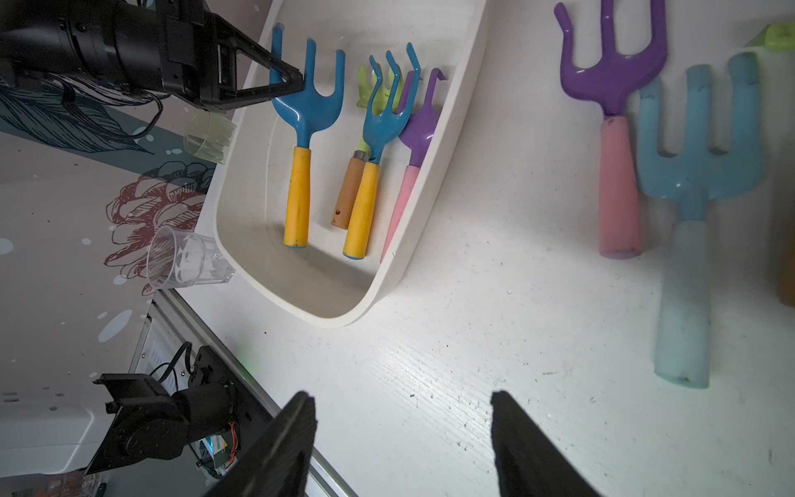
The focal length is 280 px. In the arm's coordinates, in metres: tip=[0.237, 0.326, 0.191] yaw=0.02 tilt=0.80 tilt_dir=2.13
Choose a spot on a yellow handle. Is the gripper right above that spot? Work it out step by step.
Yellow handle: pixel (357, 237)
Going straight down, the gripper lands at: (491, 346)
Offset right in the picture ≈ -0.130 m
Offset up in the picture ≈ 0.102 m
Picture right, in the arm's axes = (cos(yaw), sin(yaw)) = (cos(0.02), sin(0.02)) = (1.000, 0.020)
Picture up, in the arm's axes = (-sin(yaw), cos(yaw)) = (-0.020, 1.000)
Move = offset right × picture right + offset up × picture up = -0.130 × (1.000, 0.020) + 0.102 × (-0.020, 1.000) = (-0.132, 0.099) m
Target = tip + move = (0.237, 0.326) + (-0.132, 0.099) = (0.105, 0.425) m
Length of the move = √((-0.132)² + 0.099²) = 0.165 m
Lined up (within 0.02 m)? 0.165 ≥ 0.02, so no
